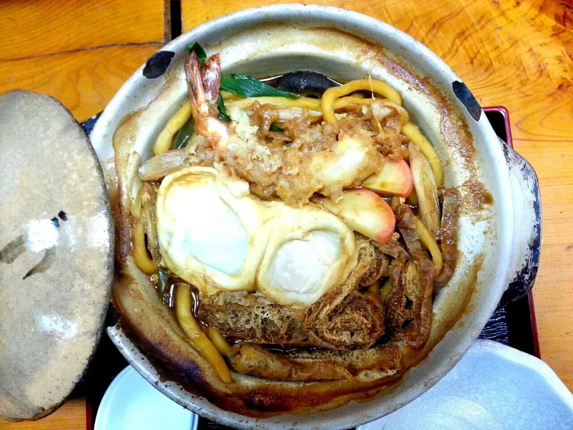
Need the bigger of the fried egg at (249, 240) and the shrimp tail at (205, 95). the fried egg
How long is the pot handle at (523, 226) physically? 7.3 centimetres
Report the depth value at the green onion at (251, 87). 27.4 centimetres
